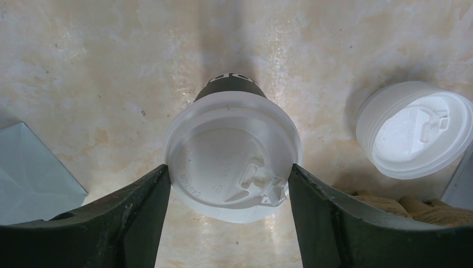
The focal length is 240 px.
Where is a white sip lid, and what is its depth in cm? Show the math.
Location: (233, 150)
Edges: (169, 128), (286, 179)
Size in pixels = √((286 − 169)² + (179 − 128)²) = 128 px
True size ≈ 7.4 cm
Depth = focal length × true size ÷ size in pixels = 240 × 7.4 ÷ 128 = 13.9 cm
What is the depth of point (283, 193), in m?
0.148
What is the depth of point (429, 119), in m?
0.223
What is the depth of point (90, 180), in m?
0.291
